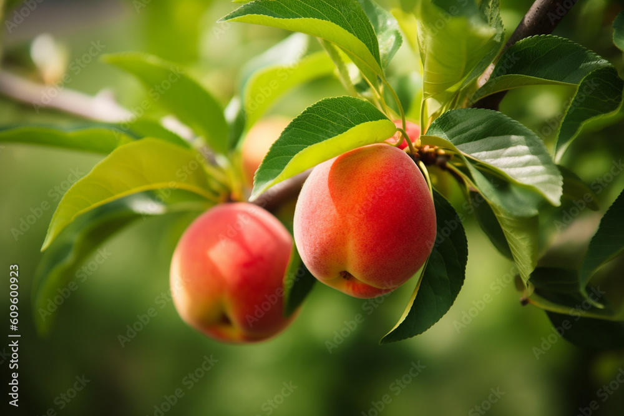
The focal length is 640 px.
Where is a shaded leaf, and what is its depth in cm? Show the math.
Position in the image: (435, 277)
Edges: (414, 335), (457, 214)
Apparent size = sqrt((457 - 414)^2 + (335 - 214)^2) = 128 px
Real size: about 5.7 cm
Distance from the camera = focal length * real size / apparent size = 640 * 5.7 / 128 = 28.5 cm
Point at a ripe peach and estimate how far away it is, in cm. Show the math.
Position in the image: (365, 221)
Edges: (344, 291), (387, 145)
Apparent size = sqrt((387 - 344)^2 + (291 - 145)^2) = 152 px
Real size: about 6.2 cm
Distance from the camera = focal length * real size / apparent size = 640 * 6.2 / 152 = 26.1 cm
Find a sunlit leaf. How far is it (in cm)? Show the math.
Position in the image: (131, 178)
Edges: (52, 217), (200, 156)
Apparent size = sqrt((200 - 52)^2 + (217 - 156)^2) = 160 px
Real size: about 8.4 cm
Distance from the camera = focal length * real size / apparent size = 640 * 8.4 / 160 = 33.6 cm
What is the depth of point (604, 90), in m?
0.251
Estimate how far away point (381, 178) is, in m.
0.255
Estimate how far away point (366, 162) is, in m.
0.260
